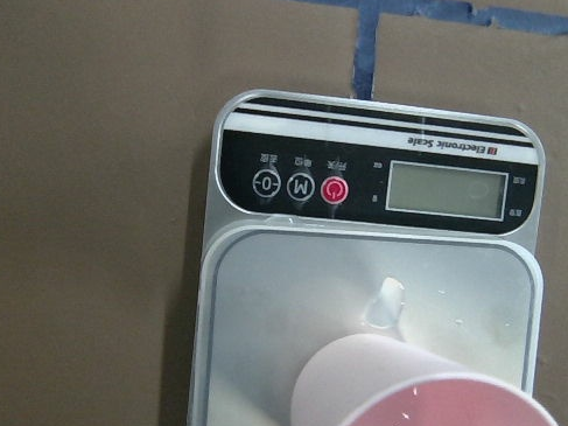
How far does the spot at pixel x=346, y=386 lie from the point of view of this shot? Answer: 17.8cm
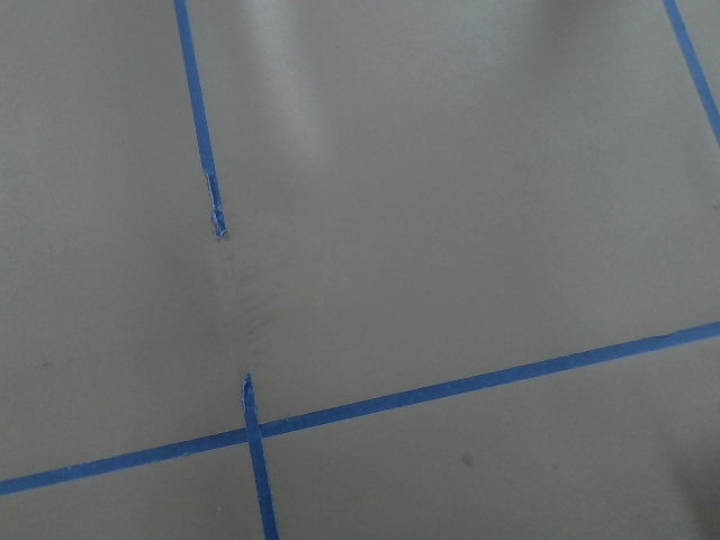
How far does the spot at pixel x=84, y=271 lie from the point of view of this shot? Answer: 40.3cm
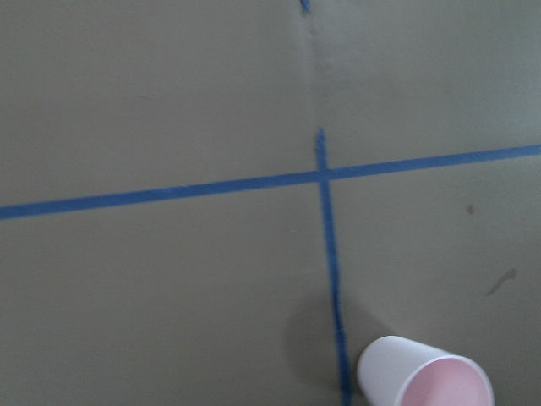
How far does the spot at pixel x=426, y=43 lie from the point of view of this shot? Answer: 37.5cm
